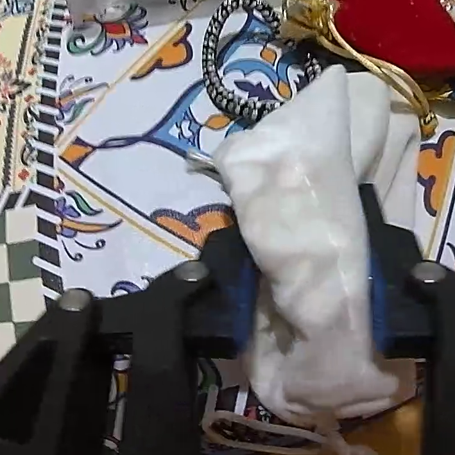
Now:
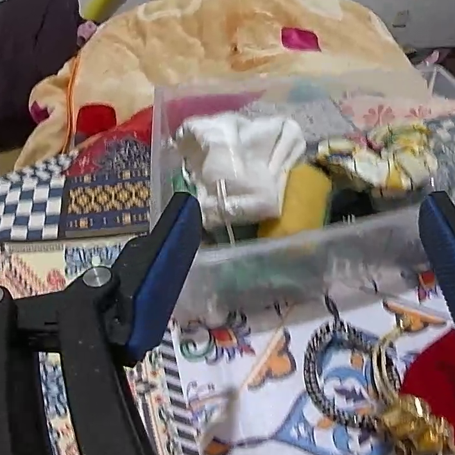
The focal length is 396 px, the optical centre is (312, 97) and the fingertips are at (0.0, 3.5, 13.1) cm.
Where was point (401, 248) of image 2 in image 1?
out of view
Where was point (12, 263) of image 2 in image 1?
out of view
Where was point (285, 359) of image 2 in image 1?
[180, 48]
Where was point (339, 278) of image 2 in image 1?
out of view
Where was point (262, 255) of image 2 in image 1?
out of view
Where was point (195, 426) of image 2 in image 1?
[59, 124]
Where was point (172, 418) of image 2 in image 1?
[37, 118]
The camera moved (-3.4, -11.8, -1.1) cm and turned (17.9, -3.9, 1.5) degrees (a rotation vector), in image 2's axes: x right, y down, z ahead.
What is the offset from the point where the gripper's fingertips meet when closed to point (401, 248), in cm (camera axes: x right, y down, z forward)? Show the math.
In image 1: out of view, so can't triangulate
Depth ≈ 22.6 cm
Right of the camera ≈ 5.5 cm
Down from the camera ≈ 9.3 cm
Offset = (right, down, depth) - fingertips = (5.5, 9.3, 22.6) - (0.0, 3.5, 13.1) = (5.5, 5.8, 9.5) cm
Between the fingers? no
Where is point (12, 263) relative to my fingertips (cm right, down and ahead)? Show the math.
In image 1: out of view, so can't triangulate
Depth ≈ 21.1 cm
Right of the camera ≈ -22.3 cm
Down from the camera ≈ 12.3 cm
Offset = (right, down, depth) - fingertips = (-22.3, 12.3, 21.1) - (0.0, 3.5, 13.1) = (-22.3, 8.8, 8.0) cm
Between the fingers? no
